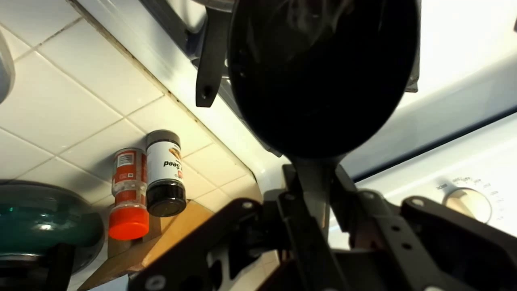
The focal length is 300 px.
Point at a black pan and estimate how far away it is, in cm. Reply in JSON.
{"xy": [320, 71], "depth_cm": 16.5}
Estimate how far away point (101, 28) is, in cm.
28.4
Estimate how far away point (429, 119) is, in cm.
49.2
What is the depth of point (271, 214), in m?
0.122
